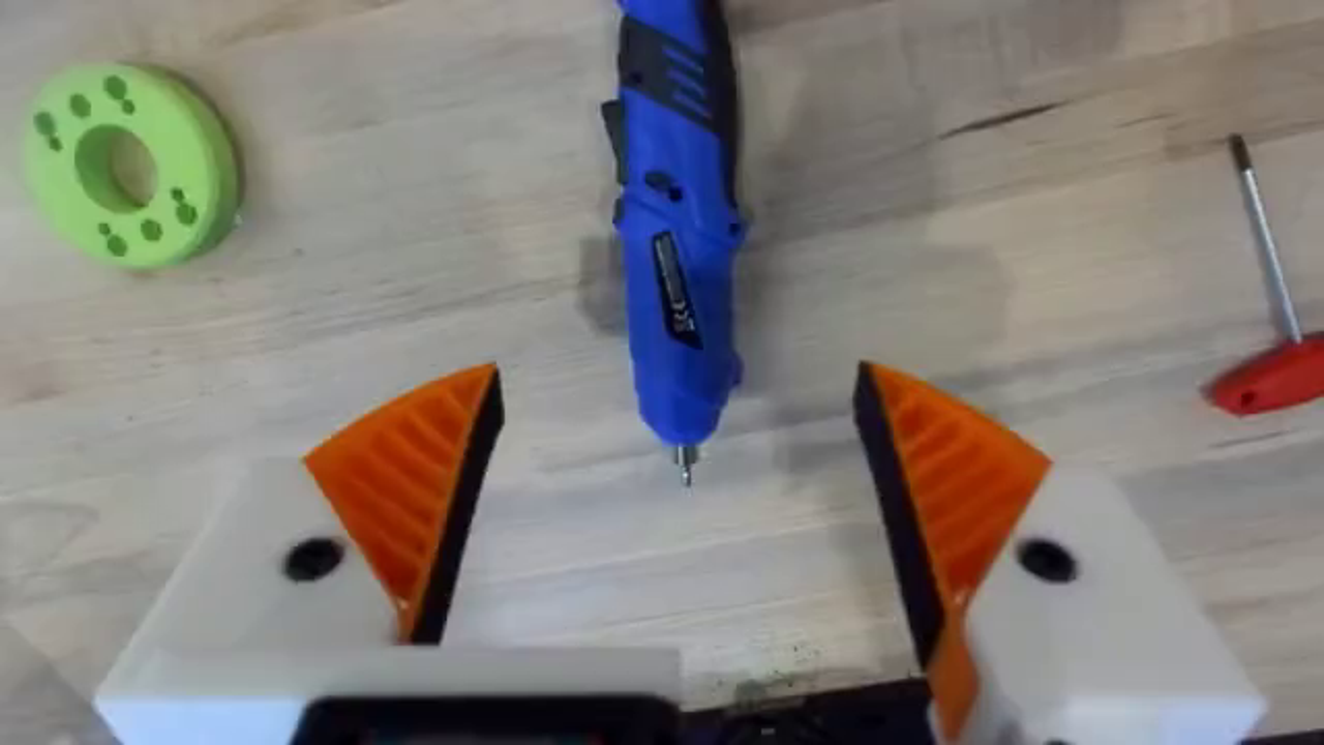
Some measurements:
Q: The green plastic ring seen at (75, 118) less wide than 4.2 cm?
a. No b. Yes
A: a. No
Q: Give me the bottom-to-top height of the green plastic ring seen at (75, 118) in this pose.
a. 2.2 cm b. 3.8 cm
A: a. 2.2 cm
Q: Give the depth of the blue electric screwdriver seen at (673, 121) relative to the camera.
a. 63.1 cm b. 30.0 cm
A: b. 30.0 cm
